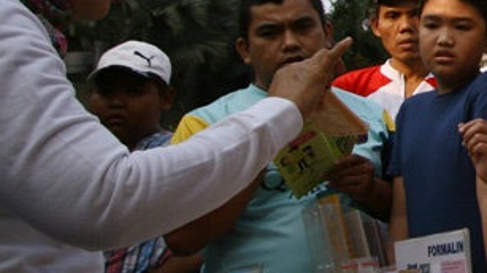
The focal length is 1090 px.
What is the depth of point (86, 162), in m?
1.557
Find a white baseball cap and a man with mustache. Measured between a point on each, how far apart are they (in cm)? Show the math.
White baseball cap: at (137, 61), depth ≈ 318.6 cm
Man with mustache: at (268, 197), depth ≈ 234.9 cm
Gap in the image plane ≈ 53.7 cm
Depth gap = 318.6 - 234.9 = 83.7 cm
Straight-line distance = sqrt(gap in the image plane^2 + depth gap^2) = sqrt(53.7^2 + 83.7^2) = 99.4 cm
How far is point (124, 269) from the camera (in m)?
2.750
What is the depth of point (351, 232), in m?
2.069
